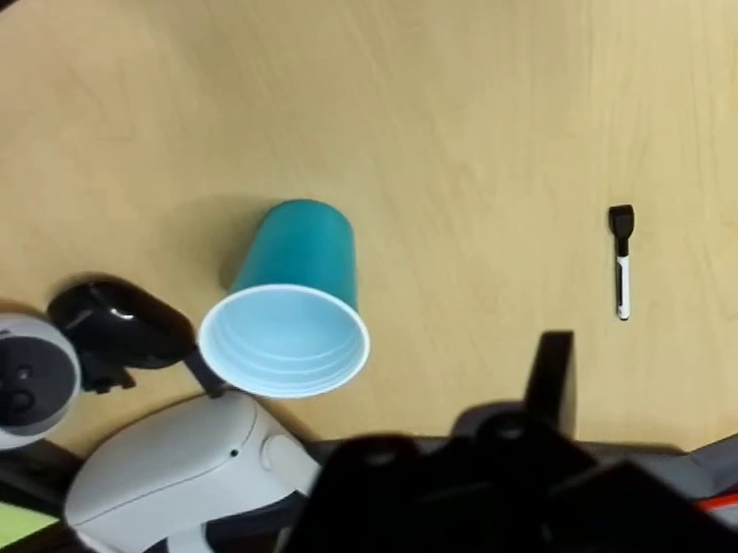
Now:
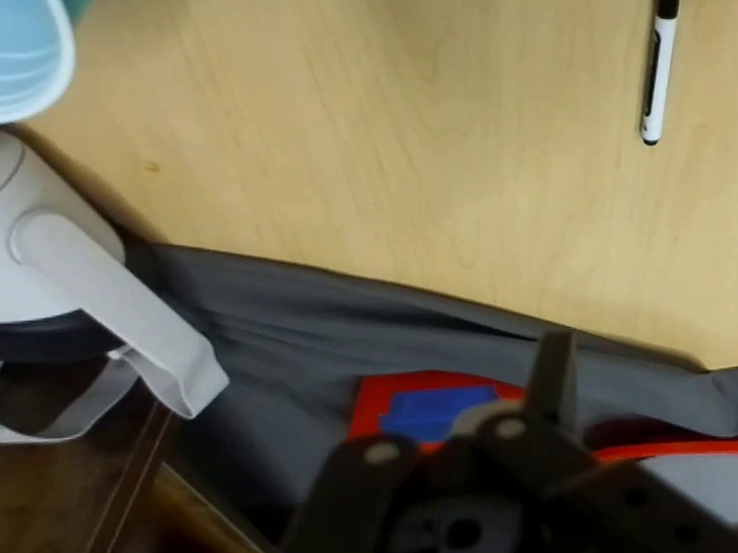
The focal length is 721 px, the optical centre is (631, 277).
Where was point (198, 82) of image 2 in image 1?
hidden
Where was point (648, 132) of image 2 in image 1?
[621, 314]
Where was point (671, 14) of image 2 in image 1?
[625, 254]
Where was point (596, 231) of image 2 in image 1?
[598, 375]
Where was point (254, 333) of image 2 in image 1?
hidden
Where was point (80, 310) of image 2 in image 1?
[295, 494]
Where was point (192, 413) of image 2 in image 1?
hidden
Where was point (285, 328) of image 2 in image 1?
hidden
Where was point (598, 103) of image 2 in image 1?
[590, 303]
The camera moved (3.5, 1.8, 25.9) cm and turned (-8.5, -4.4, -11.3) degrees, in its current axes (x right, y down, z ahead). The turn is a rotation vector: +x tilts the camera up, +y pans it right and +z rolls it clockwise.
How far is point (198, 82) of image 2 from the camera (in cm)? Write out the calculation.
Same point in image 1: hidden, so can't triangulate
Estimated depth ~ 36.1 cm
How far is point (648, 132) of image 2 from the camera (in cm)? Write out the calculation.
Same point in image 1: (621, 314)
Lens distortion: small
With the camera's turn undone = (621, 314) rotated by (8.5, 4.4, 11.3) degrees = (680, 210)
Parallax in y = 210 - 132 = 78 px
Pixels from centre = 210 - 277 = -67 px
Depth = (focal length * move down - pixels from centre * move ahead) / parallax = (721 * 1.8 - (-67) * 25.9) / 78 = (1297.8 - (-1735.3)) / 78 = 3033.1 / 78 = 38.9 cm
